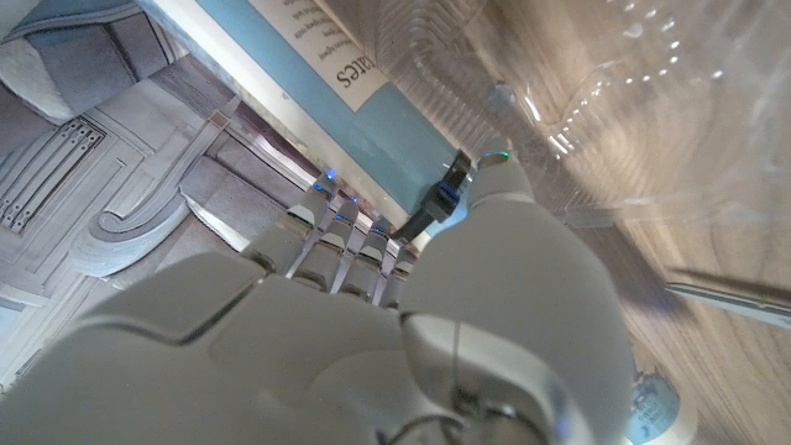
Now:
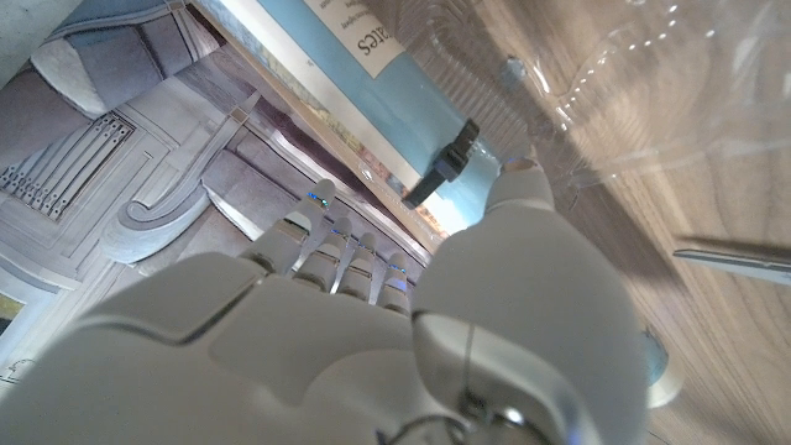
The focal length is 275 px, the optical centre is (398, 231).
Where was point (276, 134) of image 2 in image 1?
[259, 139]
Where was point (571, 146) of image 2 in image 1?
[564, 176]
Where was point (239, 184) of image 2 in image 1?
[220, 192]
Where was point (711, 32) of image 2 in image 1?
[718, 73]
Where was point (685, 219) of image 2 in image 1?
[678, 252]
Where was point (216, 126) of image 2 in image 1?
[195, 131]
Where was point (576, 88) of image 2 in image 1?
[568, 118]
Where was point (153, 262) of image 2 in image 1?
[129, 275]
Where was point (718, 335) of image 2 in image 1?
[709, 361]
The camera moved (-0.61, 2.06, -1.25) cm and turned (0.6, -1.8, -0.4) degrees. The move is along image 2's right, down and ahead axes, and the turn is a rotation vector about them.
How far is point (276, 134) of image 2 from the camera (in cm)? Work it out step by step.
In image 1: (259, 139)
Lens distortion: small
With the camera's turn undone = (259, 139) rotated by (-0.6, 1.8, 0.4) degrees = (271, 143)
Disparity in y = 143 - 134 = 9 px, too small to triangulate
Depth by eye ≈ 58.1 cm
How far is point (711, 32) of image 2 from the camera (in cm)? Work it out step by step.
In image 1: (718, 73)
Lens distortion: small, but non-square pixels can throw off triangulation
Depth by eye ≈ 10.1 cm
